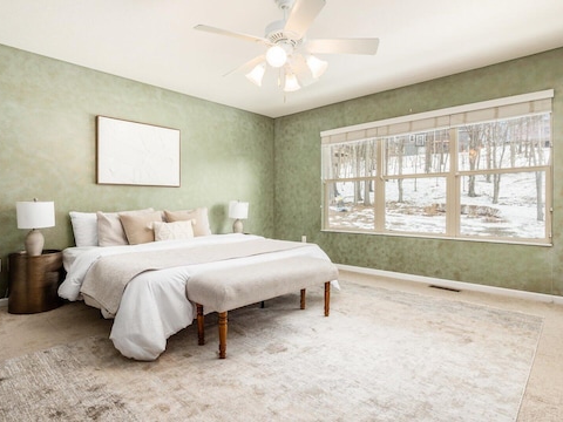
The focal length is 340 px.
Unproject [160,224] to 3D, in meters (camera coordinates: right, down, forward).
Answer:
(-1.34, 0.15, 3.79)

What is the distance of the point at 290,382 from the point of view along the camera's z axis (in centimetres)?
189

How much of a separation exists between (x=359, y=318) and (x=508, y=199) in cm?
222

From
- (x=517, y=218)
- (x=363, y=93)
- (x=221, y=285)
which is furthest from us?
(x=363, y=93)

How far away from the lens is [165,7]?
8.64 feet

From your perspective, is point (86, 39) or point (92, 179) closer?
point (86, 39)

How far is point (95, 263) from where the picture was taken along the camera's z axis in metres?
2.87

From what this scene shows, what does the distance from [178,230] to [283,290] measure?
180cm

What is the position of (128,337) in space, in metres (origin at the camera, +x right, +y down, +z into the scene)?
(-0.95, 0.78, 2.12)

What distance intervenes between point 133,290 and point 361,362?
1.53 metres

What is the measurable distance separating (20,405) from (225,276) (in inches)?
48.2

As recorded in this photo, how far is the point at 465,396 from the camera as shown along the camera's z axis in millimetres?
1754

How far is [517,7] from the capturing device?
2.62 meters

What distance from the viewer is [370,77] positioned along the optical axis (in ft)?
13.5

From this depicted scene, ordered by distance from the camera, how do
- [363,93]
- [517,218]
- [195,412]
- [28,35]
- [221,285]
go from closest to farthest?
[195,412], [221,285], [28,35], [517,218], [363,93]

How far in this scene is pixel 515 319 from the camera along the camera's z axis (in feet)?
9.53

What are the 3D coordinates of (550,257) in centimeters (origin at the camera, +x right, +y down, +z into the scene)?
(269, 46, 343)

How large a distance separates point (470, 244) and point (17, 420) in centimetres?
416

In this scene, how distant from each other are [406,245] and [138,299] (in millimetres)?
3382

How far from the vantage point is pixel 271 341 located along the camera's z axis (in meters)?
2.44

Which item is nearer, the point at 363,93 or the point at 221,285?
the point at 221,285

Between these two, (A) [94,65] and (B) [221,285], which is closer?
(B) [221,285]

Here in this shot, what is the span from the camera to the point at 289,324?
278 centimetres
